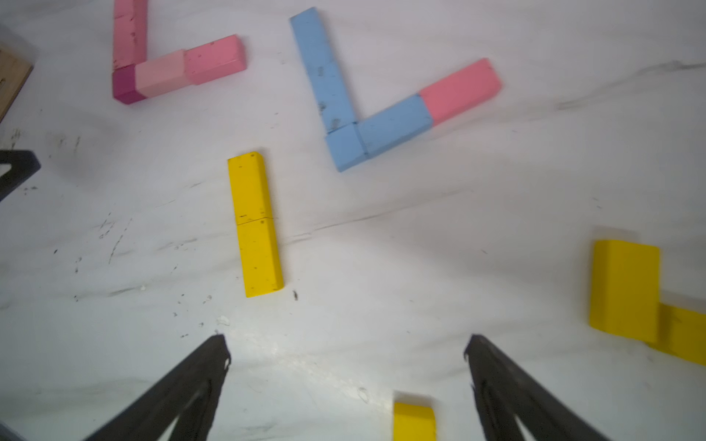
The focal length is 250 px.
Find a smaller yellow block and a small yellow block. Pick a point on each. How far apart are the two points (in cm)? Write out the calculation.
Smaller yellow block: pixel (263, 280), depth ≈ 21.1 cm
Small yellow block: pixel (246, 166), depth ≈ 22.8 cm
Offset across the image ≈ 9.7 cm
Depth offset = 22.8 - 21.1 = 1.7 cm
Straight-line distance = sqrt(offset across the image^2 + depth offset^2) = sqrt(9.7^2 + 1.7^2) = 9.8 cm
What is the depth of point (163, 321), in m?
0.236
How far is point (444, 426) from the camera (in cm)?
19.0
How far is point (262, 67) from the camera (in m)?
0.256
